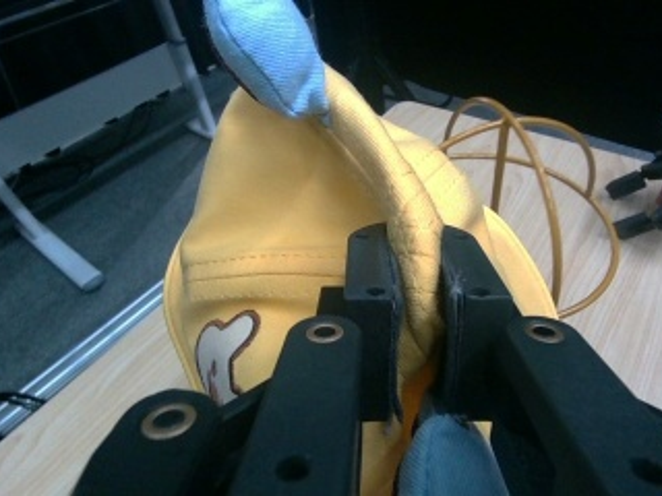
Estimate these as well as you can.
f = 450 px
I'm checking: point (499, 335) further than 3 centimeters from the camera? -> Yes
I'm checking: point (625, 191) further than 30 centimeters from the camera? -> Yes
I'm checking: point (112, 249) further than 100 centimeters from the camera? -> Yes
